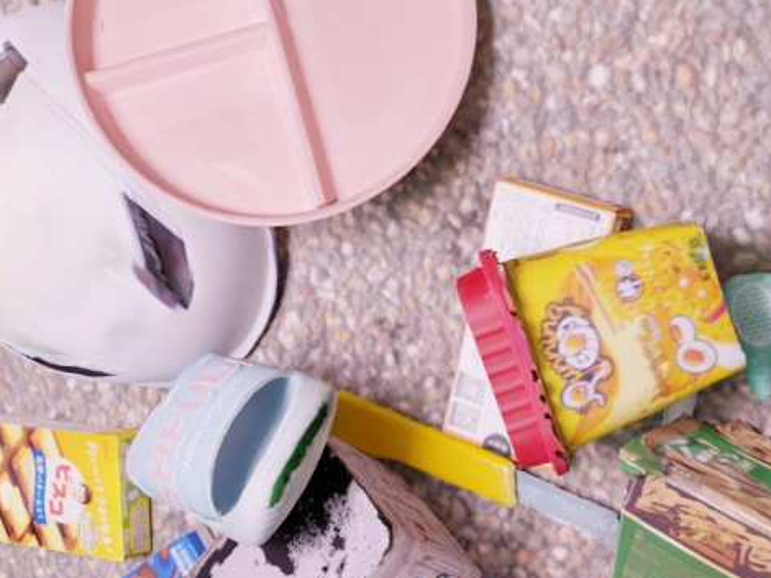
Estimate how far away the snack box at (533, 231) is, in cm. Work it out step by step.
Endpoints: (568, 193), (467, 439)
Real span ≈ 15.0 cm
Apparent span = √((568 − 467)² + (439 − 193)²) = 266 px
Focal length ≈ 1510 px
Distance = focal length × real span ÷ apparent span = 1510 × 15.0 ÷ 266 = 85.2 cm
